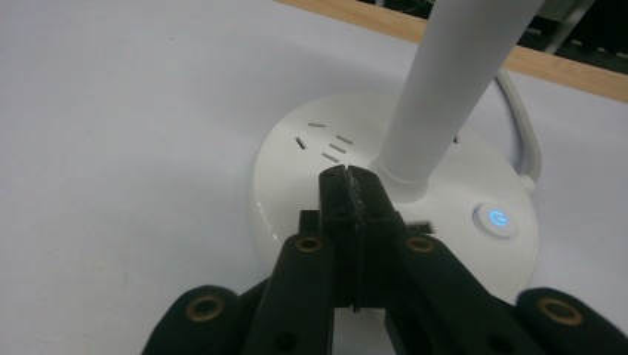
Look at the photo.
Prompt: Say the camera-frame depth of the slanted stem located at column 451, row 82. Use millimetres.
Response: Around 84 millimetres.

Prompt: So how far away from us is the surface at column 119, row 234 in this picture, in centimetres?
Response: Maybe 13.4 centimetres.

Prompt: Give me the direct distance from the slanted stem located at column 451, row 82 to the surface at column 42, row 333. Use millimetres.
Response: Somewhere around 152 millimetres.

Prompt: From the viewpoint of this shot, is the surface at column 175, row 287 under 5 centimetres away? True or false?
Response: False

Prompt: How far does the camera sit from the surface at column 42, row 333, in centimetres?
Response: Approximately 10.9 centimetres.

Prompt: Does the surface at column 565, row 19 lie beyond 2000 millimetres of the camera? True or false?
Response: False

